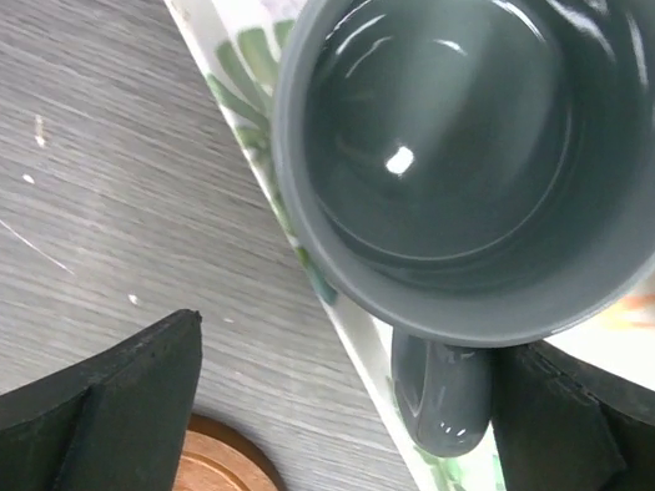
The photo places point (378, 14) at a depth of 118 millimeters.
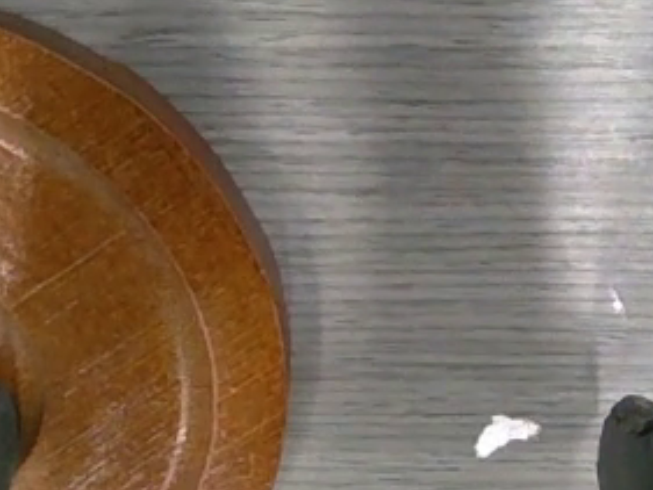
The photo places point (547, 254) at a depth of 149 millimeters.
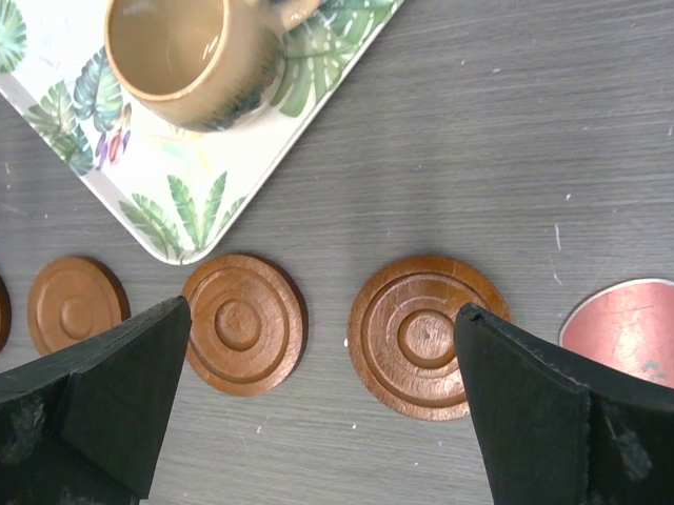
The photo places point (376, 410) at a depth of 324 millimeters.
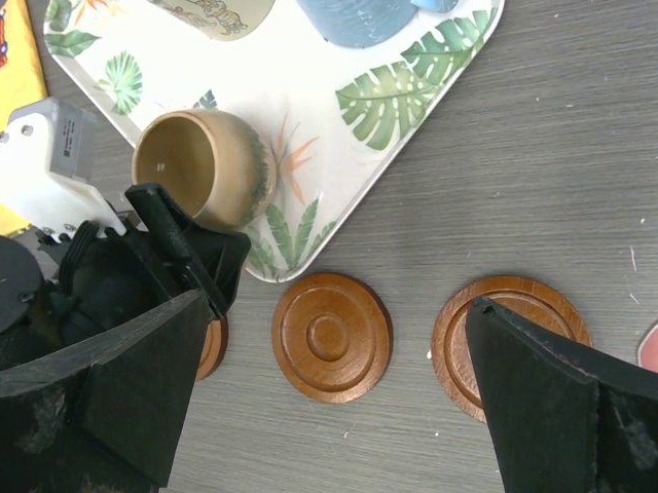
The photo places point (303, 471) at a depth of 394 millimeters.
